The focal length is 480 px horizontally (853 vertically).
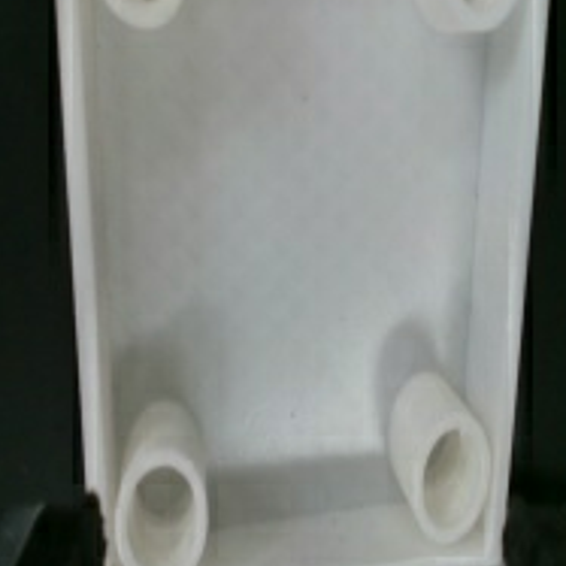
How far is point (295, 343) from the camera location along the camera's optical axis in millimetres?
200

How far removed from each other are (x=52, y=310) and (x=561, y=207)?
21.8 cm

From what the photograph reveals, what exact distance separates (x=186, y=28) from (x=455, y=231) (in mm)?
121

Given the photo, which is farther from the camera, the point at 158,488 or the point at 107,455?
the point at 158,488

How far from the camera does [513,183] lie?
18.5cm

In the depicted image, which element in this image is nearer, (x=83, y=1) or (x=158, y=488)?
(x=83, y=1)

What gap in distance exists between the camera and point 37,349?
0.605ft

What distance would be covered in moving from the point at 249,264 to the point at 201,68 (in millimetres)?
47

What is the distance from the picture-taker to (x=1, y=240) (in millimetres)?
177

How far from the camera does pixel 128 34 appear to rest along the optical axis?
0.563 feet

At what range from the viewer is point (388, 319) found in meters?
0.207

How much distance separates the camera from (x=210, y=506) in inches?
7.96

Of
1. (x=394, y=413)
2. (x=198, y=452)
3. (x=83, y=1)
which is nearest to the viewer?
(x=83, y=1)

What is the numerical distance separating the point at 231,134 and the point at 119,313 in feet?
0.192

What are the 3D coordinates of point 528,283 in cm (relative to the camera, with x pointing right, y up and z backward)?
(11.1, 0.0, -22.1)

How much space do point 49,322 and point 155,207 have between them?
49 millimetres

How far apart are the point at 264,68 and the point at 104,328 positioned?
0.264 ft

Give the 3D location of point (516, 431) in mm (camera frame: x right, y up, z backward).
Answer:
(111, -40, -231)

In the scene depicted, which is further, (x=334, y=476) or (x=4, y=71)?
(x=334, y=476)

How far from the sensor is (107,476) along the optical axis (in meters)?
0.169

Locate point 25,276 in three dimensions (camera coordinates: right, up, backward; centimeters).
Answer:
(-9.8, 0.1, -18.0)

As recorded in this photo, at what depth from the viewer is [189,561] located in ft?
0.571

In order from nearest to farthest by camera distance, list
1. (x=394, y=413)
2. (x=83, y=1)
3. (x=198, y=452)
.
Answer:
(x=83, y=1) → (x=198, y=452) → (x=394, y=413)
